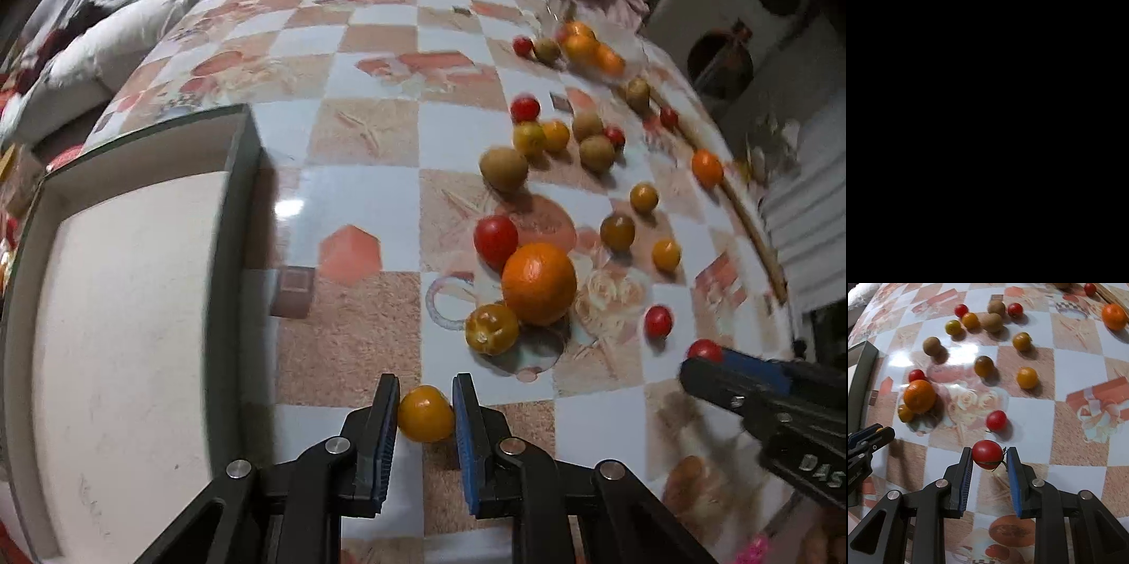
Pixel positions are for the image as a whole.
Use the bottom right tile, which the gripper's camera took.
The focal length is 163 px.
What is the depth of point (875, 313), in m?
0.290
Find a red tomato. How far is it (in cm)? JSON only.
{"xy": [988, 453], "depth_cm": 11.0}
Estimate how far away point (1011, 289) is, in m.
0.204
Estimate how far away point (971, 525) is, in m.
0.143
